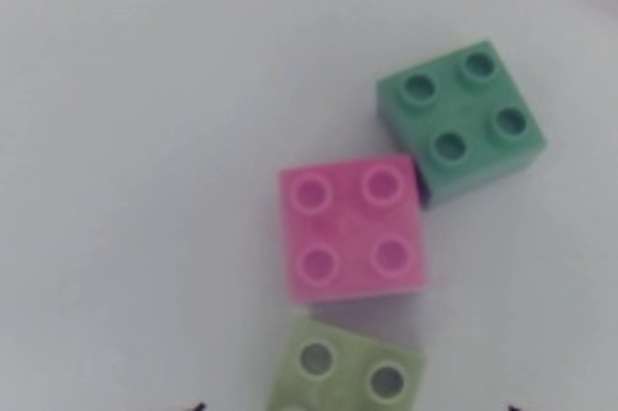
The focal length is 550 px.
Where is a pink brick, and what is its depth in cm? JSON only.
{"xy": [354, 229], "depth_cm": 12.3}
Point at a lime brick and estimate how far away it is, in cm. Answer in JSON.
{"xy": [344, 397], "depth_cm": 12.1}
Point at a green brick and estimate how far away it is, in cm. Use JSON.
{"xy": [463, 120], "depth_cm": 12.6}
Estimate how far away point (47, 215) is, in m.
0.147
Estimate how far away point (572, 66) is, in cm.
14.5
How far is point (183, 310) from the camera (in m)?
0.143
